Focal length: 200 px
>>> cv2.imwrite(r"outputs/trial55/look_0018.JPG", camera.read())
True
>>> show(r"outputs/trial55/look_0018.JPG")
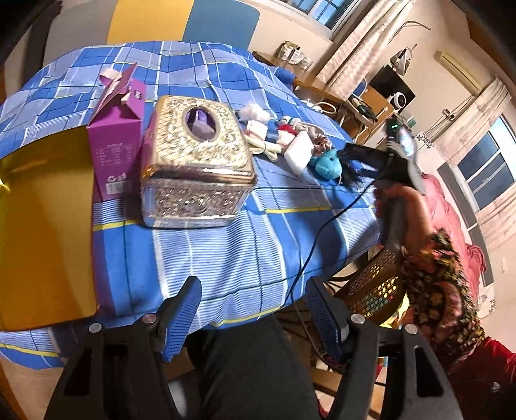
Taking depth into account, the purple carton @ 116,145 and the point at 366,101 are two hundred forty-three centimetres apart.
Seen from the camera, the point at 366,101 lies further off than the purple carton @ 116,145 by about one hundred forty-eight centimetres.
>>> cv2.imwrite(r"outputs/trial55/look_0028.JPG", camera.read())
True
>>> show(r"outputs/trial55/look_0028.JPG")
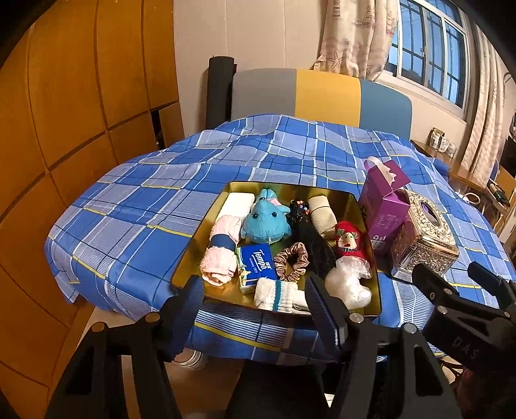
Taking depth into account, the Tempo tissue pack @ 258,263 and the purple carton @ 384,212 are twenty-one centimetres apart.
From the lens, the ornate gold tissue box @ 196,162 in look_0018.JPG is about seventeen centimetres away.
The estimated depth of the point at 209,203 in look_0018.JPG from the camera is twenty-one centimetres.
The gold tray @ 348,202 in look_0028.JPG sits thirty-nine centimetres from the camera.
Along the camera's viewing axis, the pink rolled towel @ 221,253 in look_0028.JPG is twenty-nine centimetres out.
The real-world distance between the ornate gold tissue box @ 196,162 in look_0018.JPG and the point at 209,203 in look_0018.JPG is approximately five centimetres.
